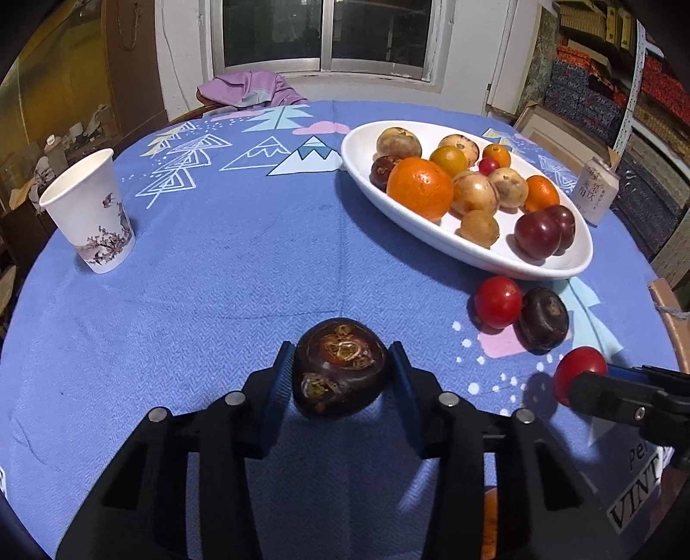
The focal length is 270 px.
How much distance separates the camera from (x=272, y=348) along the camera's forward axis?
0.423 feet

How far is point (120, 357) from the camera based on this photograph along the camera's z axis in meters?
0.11

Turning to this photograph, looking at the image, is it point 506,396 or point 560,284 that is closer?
point 506,396

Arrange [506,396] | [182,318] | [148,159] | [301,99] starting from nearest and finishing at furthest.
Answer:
[506,396], [182,318], [148,159], [301,99]

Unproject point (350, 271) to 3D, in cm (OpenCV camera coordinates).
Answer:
(0.6, -0.8, 16.4)

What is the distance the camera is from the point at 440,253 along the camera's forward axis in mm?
179

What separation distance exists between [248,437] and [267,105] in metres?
1.01

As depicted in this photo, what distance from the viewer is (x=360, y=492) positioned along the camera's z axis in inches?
3.42

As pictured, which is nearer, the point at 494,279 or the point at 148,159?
the point at 494,279

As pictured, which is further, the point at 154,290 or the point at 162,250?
the point at 162,250

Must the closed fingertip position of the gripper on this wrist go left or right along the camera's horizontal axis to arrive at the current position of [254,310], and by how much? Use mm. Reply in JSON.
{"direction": "left", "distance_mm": 48}

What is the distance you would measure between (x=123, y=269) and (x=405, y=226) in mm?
211

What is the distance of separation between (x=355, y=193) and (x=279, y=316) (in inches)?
5.25

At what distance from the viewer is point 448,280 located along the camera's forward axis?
0.16m

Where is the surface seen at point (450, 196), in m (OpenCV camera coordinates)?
(0.074, -0.059, 0.162)

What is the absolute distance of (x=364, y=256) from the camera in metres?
0.17

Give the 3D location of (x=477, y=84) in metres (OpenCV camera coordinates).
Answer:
(0.733, -1.069, 0.977)

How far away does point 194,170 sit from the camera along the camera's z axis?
0.25 meters

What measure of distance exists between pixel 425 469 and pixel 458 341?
0.07 metres

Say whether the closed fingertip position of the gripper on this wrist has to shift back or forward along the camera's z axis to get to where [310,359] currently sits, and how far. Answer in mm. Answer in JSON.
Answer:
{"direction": "back", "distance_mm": 25}

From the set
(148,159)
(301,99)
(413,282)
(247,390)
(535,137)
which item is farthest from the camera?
(535,137)

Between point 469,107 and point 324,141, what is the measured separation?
134.3cm

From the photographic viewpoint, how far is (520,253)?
174 mm

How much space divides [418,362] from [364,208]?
0.13 meters

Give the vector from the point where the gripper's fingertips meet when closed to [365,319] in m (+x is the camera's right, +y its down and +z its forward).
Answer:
(0.014, -0.015, 0.012)

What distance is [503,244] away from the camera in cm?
18.0

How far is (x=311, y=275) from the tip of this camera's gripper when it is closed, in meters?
0.05
